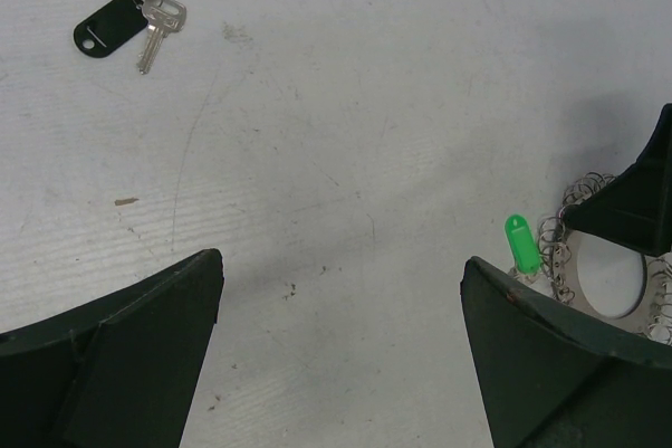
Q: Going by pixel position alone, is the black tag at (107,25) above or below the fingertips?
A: The black tag at (107,25) appears above the fingertips in the 2D image.
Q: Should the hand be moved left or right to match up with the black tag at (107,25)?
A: That's left.
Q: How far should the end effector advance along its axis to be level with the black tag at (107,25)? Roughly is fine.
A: Around 7 inches forward.
